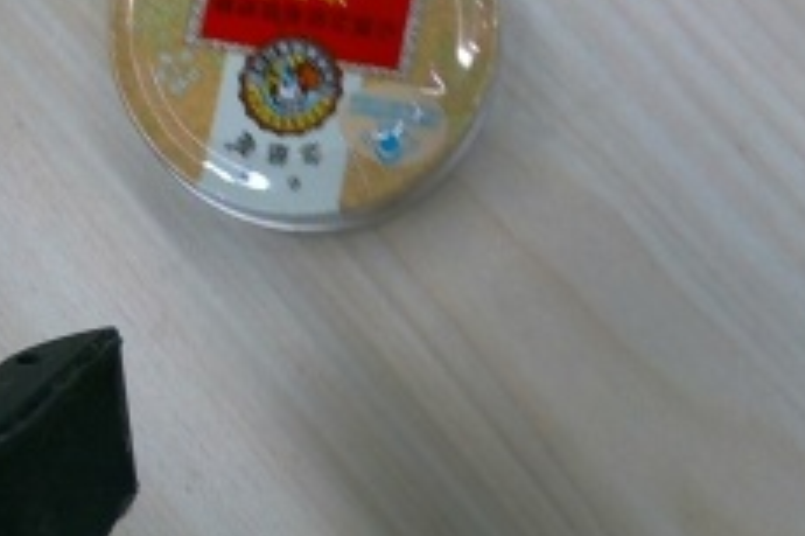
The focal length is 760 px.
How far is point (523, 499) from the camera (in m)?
0.147
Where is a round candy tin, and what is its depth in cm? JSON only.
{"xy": [306, 12], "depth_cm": 15.9}
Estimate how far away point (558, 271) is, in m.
0.152
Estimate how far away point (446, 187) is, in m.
0.158
